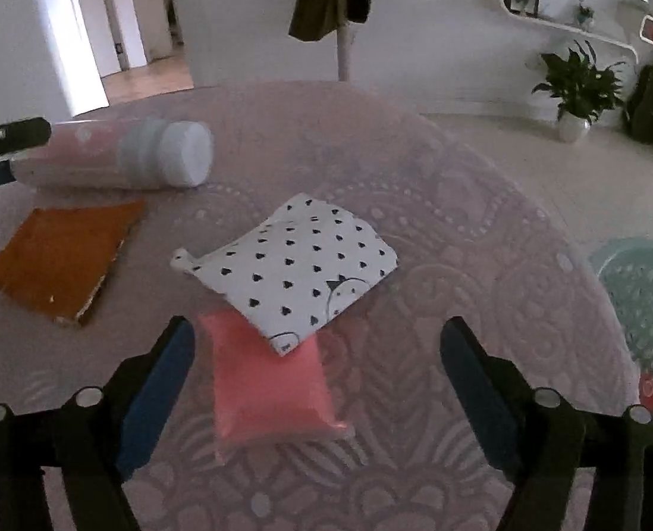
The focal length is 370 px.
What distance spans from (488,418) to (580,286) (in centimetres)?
11.8

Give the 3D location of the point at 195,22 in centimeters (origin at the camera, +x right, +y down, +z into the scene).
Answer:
(-57.4, -104.4, 126.7)

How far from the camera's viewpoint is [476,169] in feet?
0.68

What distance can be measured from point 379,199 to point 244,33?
1529 mm

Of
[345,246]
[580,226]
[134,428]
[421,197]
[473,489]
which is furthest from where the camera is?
[580,226]

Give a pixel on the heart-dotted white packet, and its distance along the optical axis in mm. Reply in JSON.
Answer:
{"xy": [292, 259], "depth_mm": 133}

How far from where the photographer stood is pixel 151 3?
2129 millimetres

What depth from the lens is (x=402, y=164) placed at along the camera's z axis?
0.21 metres

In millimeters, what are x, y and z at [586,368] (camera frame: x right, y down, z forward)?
(113, 48, 127)

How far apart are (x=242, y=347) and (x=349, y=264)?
53mm

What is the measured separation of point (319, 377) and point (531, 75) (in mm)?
1934

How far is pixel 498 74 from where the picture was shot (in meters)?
1.46

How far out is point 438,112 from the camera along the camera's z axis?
1633mm

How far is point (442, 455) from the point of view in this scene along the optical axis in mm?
115

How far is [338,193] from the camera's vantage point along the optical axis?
0.652ft

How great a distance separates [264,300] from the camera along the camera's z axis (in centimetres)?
11.6

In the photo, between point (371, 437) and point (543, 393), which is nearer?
point (543, 393)

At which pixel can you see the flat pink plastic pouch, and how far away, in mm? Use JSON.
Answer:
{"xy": [272, 386], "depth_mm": 113}

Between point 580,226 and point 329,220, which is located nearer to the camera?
point 329,220
